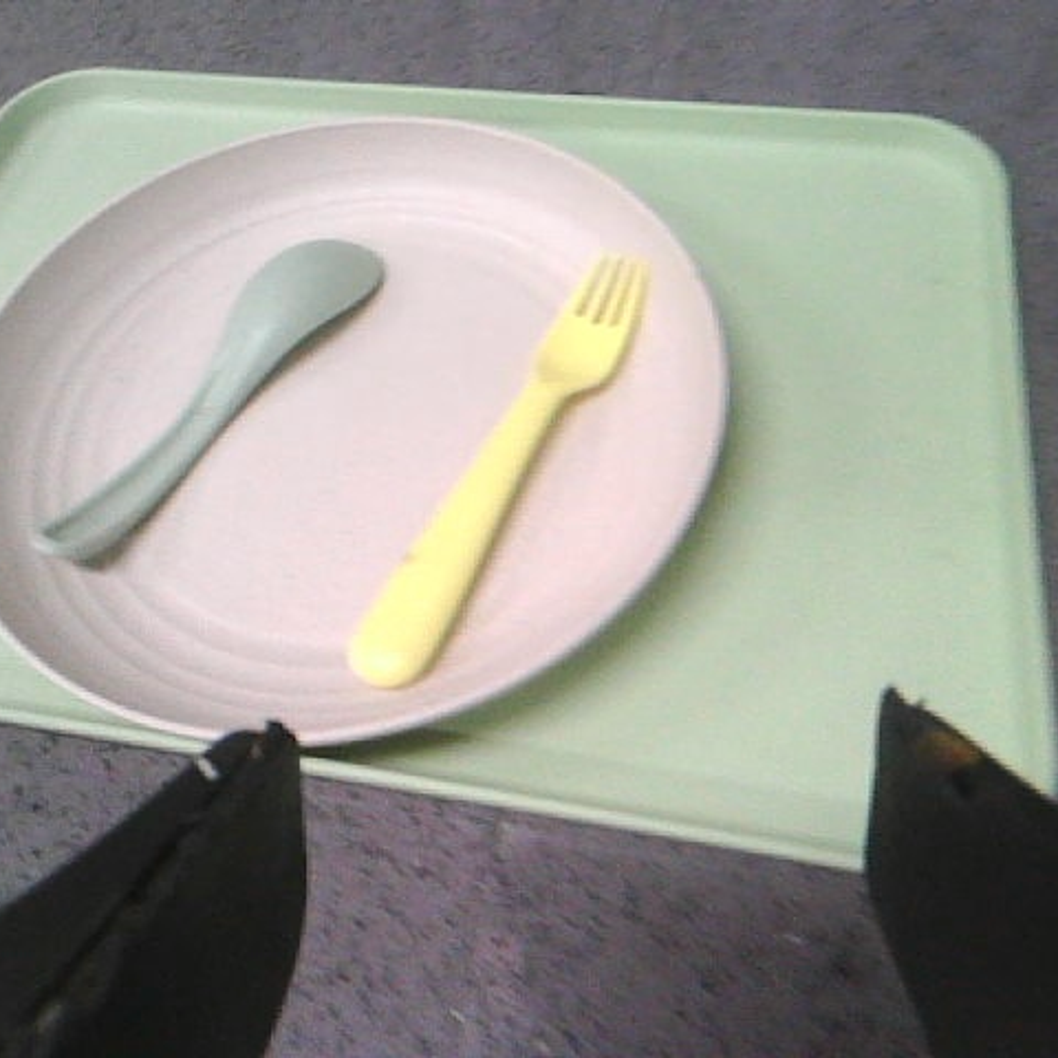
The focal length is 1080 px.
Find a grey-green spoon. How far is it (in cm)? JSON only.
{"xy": [311, 285], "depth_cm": 35.2}
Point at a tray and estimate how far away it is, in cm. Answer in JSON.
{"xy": [856, 560], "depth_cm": 30.0}
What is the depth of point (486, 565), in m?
0.308
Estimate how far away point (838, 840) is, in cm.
25.7
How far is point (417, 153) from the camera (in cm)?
37.6
